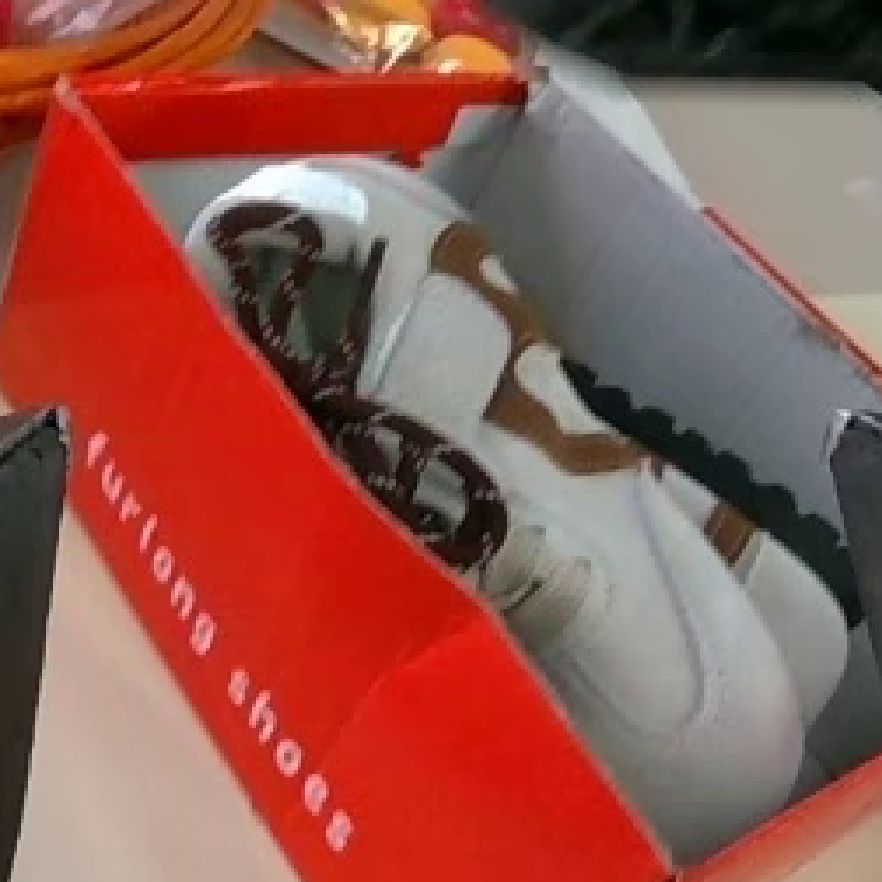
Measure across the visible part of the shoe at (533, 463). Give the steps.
Actual span ~ 14.6 cm
Edge pixels: (285, 165), (795, 778)
Apparent span = sqrt((795 - 285)**2 + (778 - 165)**2) = 797 px
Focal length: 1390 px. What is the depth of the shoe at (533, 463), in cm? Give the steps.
Depth = focal length * actual span / apparent span = 1390 * 14.6 / 797 = 25.5 cm
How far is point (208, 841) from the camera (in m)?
0.249
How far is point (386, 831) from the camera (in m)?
0.230
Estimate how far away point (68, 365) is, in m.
0.286
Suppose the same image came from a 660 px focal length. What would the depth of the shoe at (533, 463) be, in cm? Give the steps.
Depth = focal length * actual span / apparent span = 660 * 14.6 / 797 = 12.1 cm
